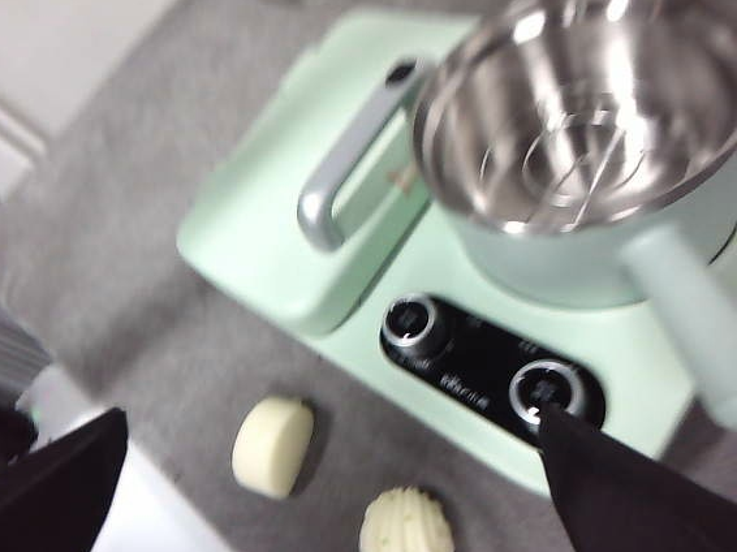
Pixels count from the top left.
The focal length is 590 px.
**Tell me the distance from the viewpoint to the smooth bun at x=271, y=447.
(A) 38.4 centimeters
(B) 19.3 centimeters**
A

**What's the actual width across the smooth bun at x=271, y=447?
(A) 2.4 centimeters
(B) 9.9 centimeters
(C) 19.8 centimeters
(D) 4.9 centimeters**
D

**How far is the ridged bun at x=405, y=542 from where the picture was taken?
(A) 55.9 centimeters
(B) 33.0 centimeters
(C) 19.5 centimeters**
B

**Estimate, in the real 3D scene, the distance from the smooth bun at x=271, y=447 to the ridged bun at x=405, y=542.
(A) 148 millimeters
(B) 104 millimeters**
B

